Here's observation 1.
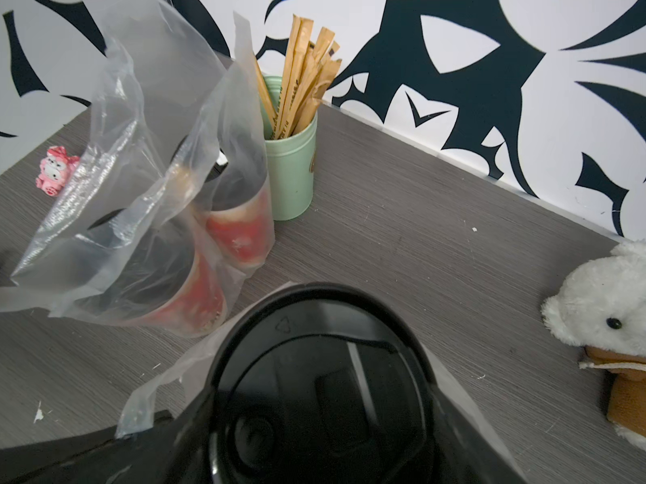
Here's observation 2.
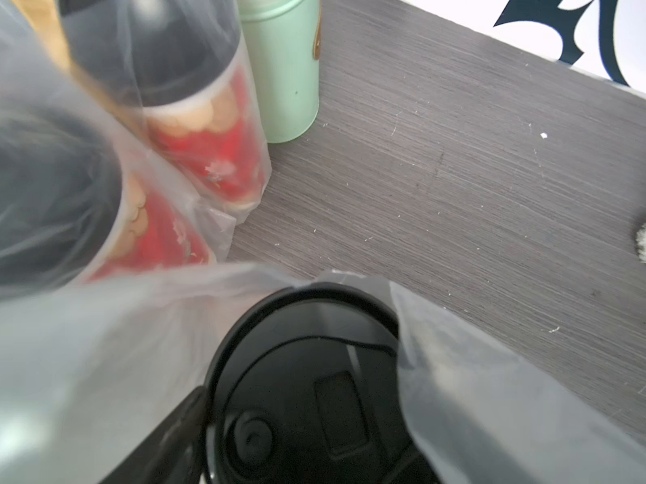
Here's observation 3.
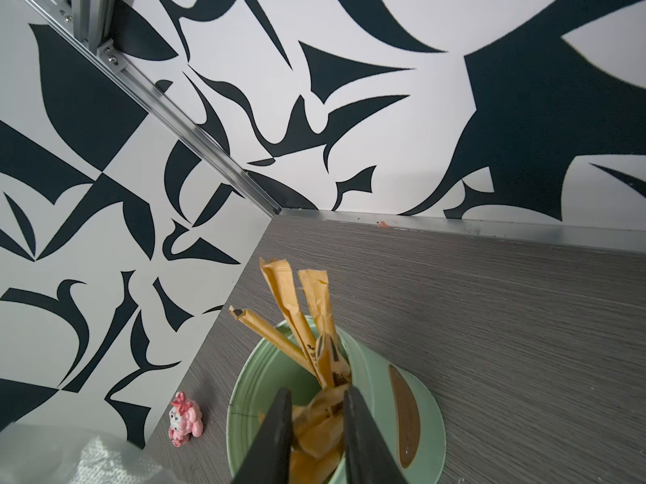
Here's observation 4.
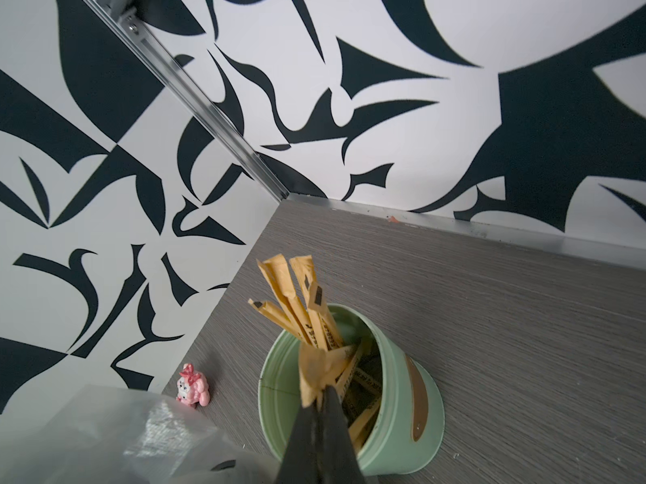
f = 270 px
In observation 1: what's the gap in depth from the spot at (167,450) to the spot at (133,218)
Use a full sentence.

The camera's distance to the spot at (133,218) is greater than its distance to the spot at (167,450) by 6.6 centimetres.

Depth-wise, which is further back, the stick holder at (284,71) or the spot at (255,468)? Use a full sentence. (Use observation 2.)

As for the stick holder at (284,71) and the spot at (255,468), the farther away is the stick holder at (284,71).

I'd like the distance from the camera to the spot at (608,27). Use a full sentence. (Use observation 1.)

The depth of the spot at (608,27) is 32.1 centimetres.

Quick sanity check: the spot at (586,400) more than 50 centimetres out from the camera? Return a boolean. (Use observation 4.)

false

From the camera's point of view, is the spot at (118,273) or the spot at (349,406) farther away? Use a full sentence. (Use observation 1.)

Comparing the spot at (349,406) with the spot at (118,273), the object at greater depth is the spot at (118,273).

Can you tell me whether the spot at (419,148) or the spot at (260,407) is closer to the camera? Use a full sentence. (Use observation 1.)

When the spot at (419,148) and the spot at (260,407) are compared by distance to the camera, the closer is the spot at (260,407).

